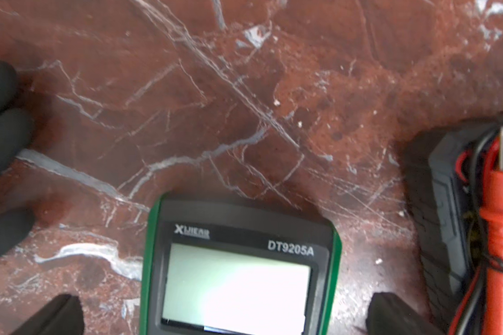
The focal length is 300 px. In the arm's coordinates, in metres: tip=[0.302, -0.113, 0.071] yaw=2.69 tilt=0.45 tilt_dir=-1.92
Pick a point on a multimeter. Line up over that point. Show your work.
Multimeter: at (241, 262)
Going straight down, the gripper lands at: (227, 260)
Error right in the image ≈ 0.006 m
Error up in the image ≈ -0.001 m
Image right, in the arm's axes = (cos(yaw), sin(yaw)) = (cos(2.69), sin(2.69)) = (-0.900, 0.436)
Image up, in the arm's axes = (-sin(yaw), cos(yaw)) = (-0.436, -0.900)
Move = error right · image right + error up · image up = 0.006 · (-0.900, 0.436) + (-0.001) · (-0.436, -0.900) = (-0.005, 0.004) m
Goal = tip + move = (0.302, -0.113) + (-0.005, 0.004) = (0.297, -0.109) m
Distance to move = √((-0.005)² + 0.004²) = 0.006 m
Lined up before moving (within 0.02 m)? 0.006 < 0.02, so yes
